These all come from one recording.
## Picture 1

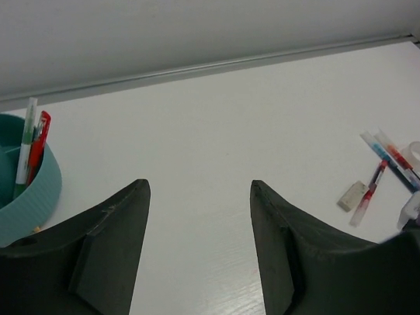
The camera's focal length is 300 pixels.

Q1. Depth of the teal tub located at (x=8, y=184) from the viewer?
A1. 34.3 centimetres

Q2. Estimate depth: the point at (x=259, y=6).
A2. 58.8 centimetres

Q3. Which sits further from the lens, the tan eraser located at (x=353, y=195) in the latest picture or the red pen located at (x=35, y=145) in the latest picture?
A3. the tan eraser

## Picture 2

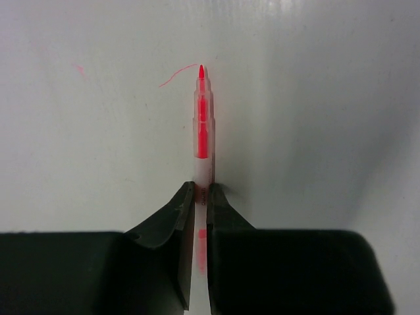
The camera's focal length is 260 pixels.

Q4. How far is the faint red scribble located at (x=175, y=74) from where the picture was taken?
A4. 13.0 centimetres

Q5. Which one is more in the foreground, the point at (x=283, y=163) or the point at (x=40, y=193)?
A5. the point at (x=283, y=163)

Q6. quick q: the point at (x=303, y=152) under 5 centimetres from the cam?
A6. no

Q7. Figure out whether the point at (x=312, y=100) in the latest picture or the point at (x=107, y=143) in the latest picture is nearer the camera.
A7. the point at (x=312, y=100) in the latest picture

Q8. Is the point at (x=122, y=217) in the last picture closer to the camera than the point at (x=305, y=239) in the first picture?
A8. no

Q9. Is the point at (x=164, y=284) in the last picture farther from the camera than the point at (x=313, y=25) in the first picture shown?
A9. no

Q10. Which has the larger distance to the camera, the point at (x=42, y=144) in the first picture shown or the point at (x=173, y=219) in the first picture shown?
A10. the point at (x=173, y=219) in the first picture shown

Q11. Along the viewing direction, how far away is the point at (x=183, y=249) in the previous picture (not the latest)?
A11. 39.7 centimetres

